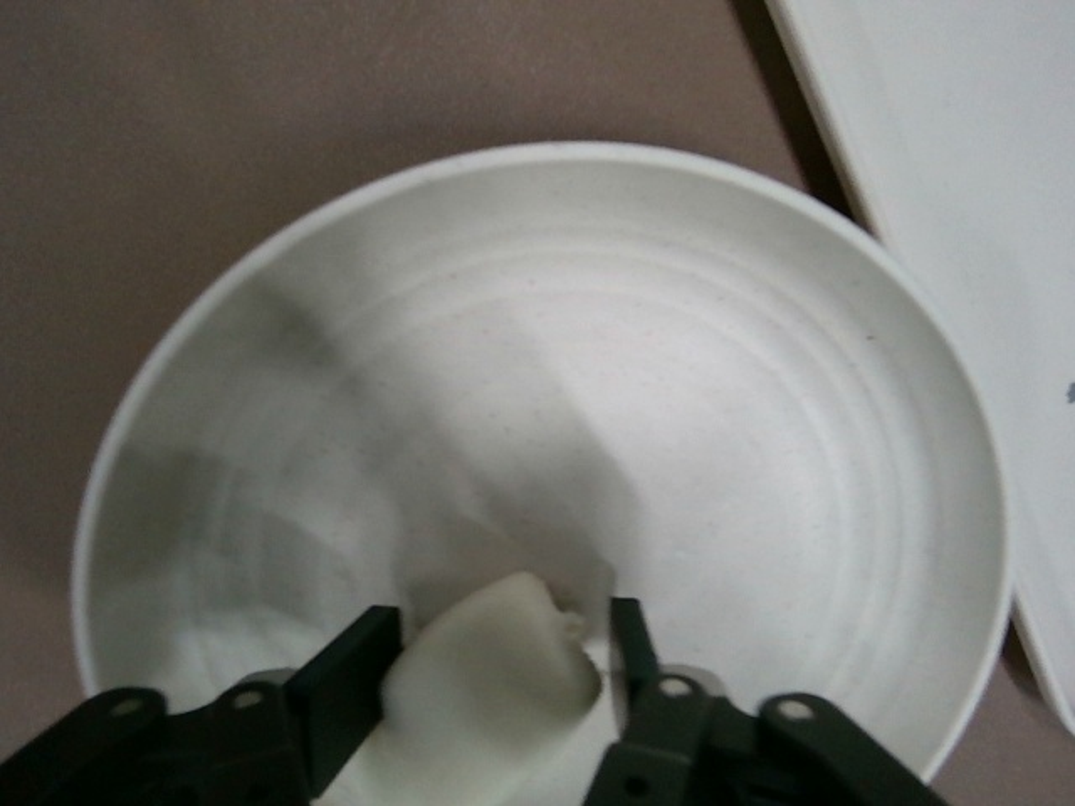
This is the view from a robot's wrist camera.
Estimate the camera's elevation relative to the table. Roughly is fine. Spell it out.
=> Six inches.
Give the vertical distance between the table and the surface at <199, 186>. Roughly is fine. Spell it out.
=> Zero inches.
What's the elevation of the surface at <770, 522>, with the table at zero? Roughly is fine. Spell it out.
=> Zero inches.
